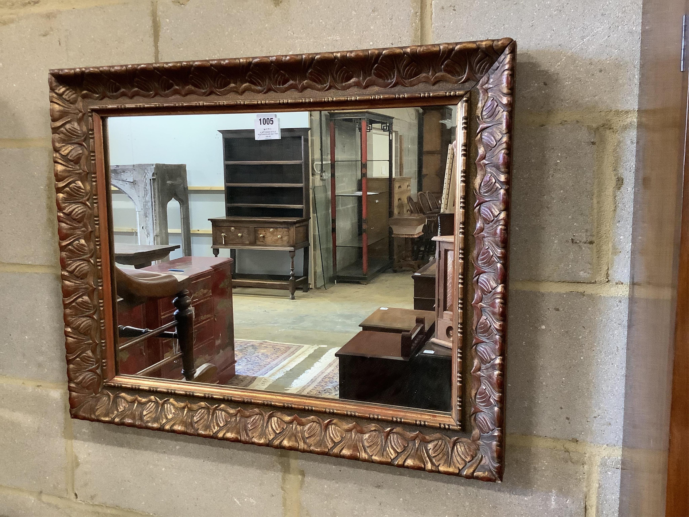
For the framed wall mirror @ (x=293, y=249), the width is 0.8 meters.
The breadth of the mirror glass @ (x=287, y=251) is about 0.6 meters.
